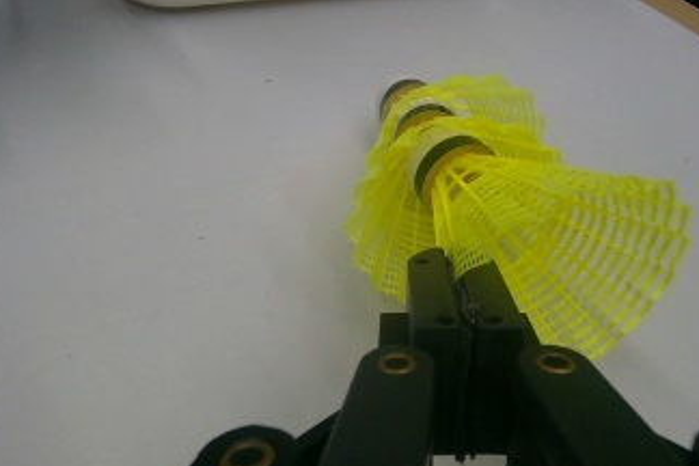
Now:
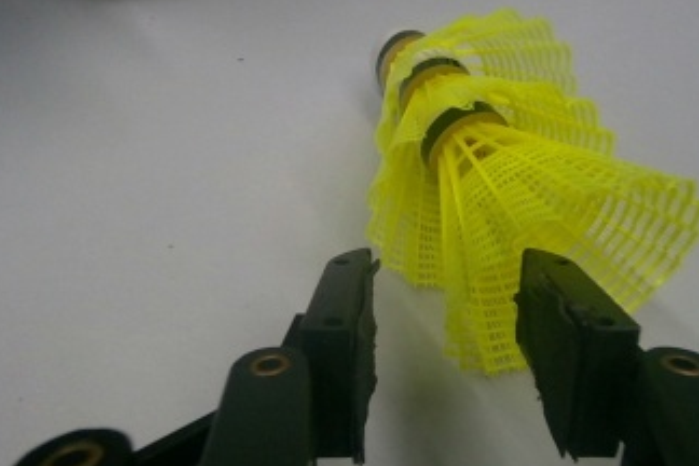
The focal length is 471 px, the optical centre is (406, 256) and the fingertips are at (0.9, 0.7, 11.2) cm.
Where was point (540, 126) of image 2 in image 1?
[521, 156]
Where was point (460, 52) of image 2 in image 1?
[456, 106]
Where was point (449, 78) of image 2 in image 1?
[444, 119]
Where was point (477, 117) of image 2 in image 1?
[467, 150]
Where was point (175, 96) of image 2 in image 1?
[209, 108]
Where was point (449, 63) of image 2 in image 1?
[445, 111]
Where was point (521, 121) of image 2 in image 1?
[504, 153]
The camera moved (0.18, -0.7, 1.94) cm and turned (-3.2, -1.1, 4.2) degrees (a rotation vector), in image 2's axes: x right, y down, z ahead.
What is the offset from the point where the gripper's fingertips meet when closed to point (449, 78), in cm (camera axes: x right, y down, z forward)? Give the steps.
Same point in image 1: (444, 119)
Lens distortion: small
With the camera's turn undone = (444, 119) rotated by (3.2, 1.1, -4.2) degrees = (443, 87)
Disparity in y = 87 - 78 = 9 px, too small to triangulate
Depth: about 10.9 cm
Right of the camera = (x - centre x) * depth / focal length = (449 - 406) * 10.9 / 471 = 1.0 cm
Down from the camera = (y - centre y) * depth / focal length = (78 - 256) * 10.9 / 471 = -4.1 cm
From the fingertips = (right, down, depth) - fingertips = (1.0, -4.1, 10.9) - (0.9, 0.7, 11.2) = (0.1, -4.8, -0.3) cm
Between the fingers? no
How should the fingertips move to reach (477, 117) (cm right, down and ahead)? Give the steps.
Same point in image 1: (467, 150)
Lens distortion: small
With the camera's turn undone = (467, 150) rotated by (3.2, 1.1, -4.2) degrees = (468, 117)
Disparity in x = 468 - 477 = -9 px, too small to triangulate
Depth: about 9.7 cm
Right of the camera = (x - centre x) * depth / focal length = (477 - 406) * 9.7 / 471 = 1.5 cm
Down from the camera = (y - centre y) * depth / focal length = (117 - 256) * 9.7 / 471 = -2.9 cm
From the fingertips = (right, down, depth) - fingertips = (1.5, -2.9, 9.7) - (0.9, 0.7, 11.2) = (0.6, -3.6, -1.5) cm
Between the fingers? no
